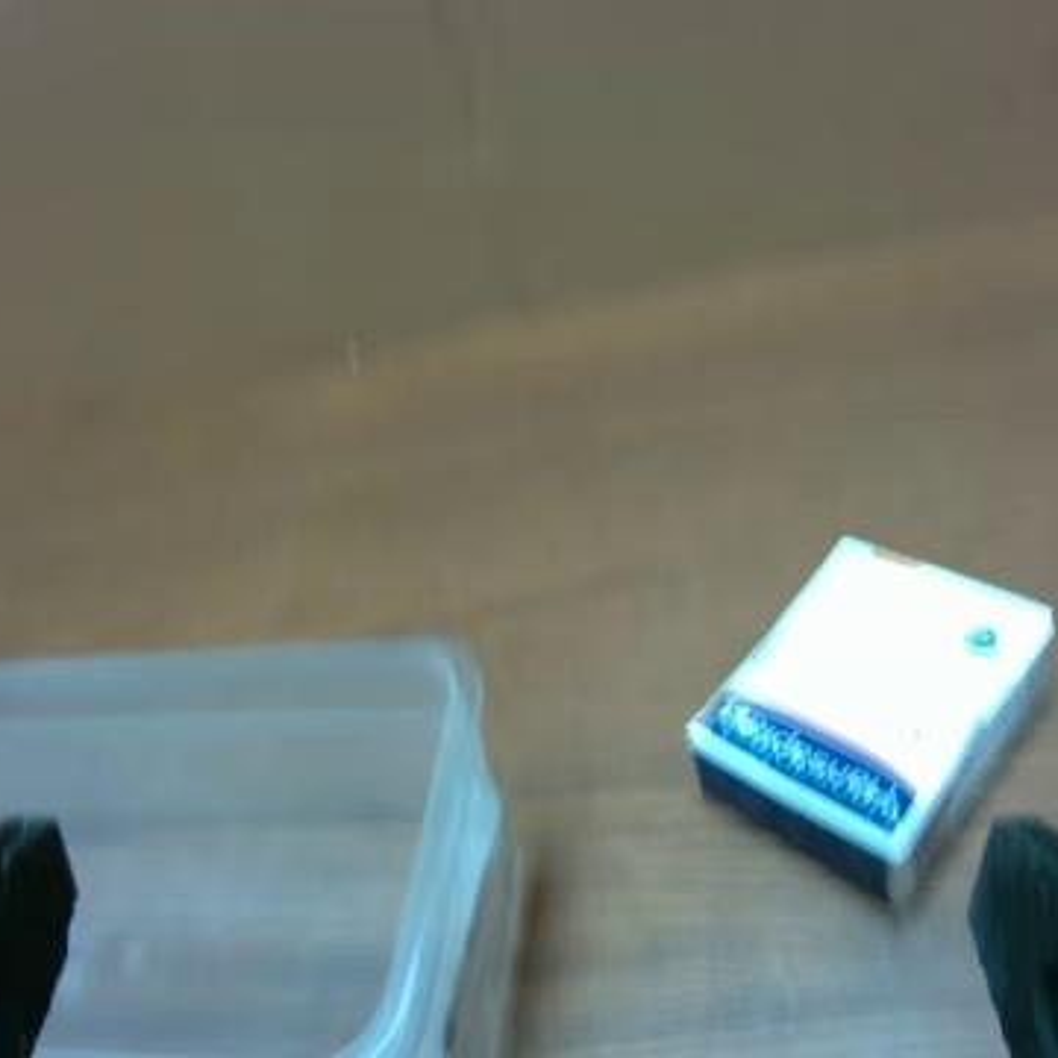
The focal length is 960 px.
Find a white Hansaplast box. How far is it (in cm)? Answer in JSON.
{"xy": [859, 721], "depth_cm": 31.3}
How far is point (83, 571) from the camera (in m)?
0.57
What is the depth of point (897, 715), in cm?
31.0
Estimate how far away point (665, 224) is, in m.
0.59
